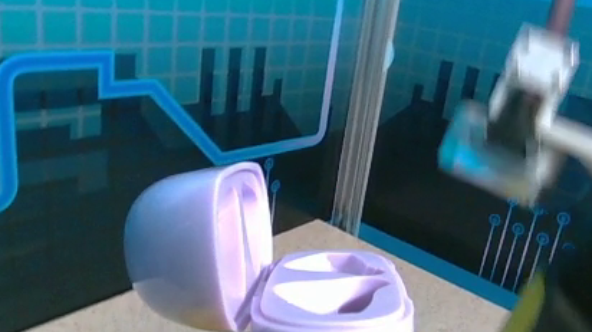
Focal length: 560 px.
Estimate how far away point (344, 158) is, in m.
0.95
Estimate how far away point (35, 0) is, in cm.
50.7
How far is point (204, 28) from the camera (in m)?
0.66
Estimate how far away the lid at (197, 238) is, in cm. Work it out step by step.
True size ≈ 2.1 cm
Edge pixels: (192, 172), (205, 330)
Size in pixels = √((205 − 192)² + (330 − 172)²) = 159 px
Depth = focal length × true size ÷ size in pixels = 560 × 2.1 ÷ 159 = 7.4 cm
